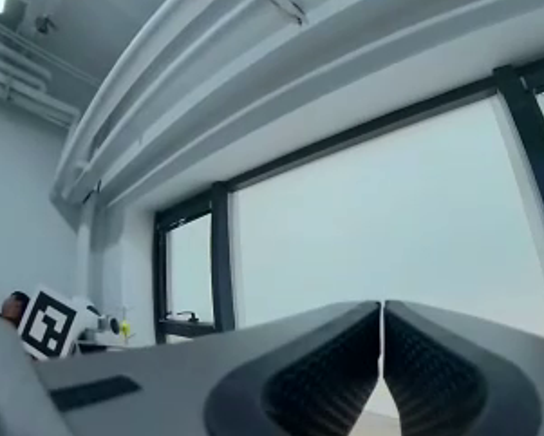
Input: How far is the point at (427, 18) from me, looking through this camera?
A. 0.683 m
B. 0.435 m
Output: A
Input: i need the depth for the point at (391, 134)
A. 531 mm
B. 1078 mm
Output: B
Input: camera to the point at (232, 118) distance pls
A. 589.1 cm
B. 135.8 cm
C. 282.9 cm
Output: B
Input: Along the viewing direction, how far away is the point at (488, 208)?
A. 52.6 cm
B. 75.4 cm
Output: B
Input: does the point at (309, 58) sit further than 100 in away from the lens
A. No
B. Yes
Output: A
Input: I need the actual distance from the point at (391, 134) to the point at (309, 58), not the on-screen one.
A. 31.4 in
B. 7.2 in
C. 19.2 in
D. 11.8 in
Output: C
